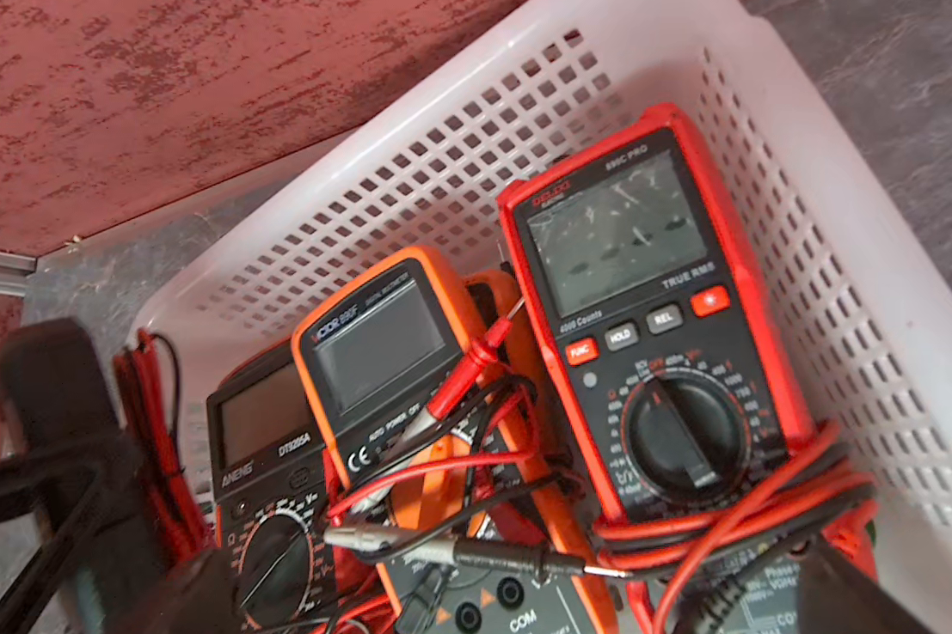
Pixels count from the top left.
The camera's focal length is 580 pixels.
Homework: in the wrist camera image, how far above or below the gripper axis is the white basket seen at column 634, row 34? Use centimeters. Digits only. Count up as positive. 5.7
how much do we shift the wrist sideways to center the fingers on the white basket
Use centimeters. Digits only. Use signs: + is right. 5.0
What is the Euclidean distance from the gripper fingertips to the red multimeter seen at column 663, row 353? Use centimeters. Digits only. 11.3
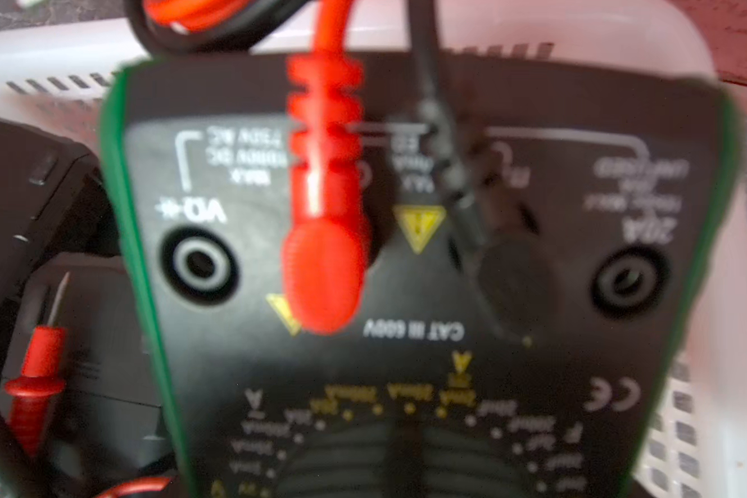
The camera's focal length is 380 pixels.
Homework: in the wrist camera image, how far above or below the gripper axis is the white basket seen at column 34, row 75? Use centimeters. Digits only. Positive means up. 7.7
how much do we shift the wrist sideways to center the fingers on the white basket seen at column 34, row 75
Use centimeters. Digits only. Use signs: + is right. -16.5
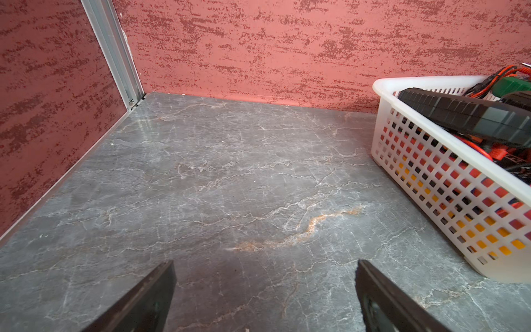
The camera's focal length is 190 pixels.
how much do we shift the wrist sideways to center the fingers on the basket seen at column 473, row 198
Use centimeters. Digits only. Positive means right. 19.6
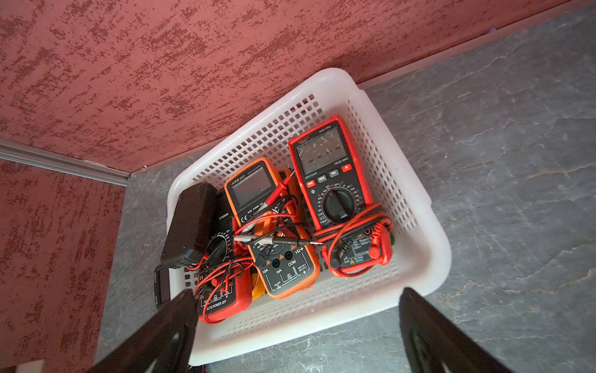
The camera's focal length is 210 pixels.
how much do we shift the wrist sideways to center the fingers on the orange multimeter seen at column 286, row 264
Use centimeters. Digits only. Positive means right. -1.1
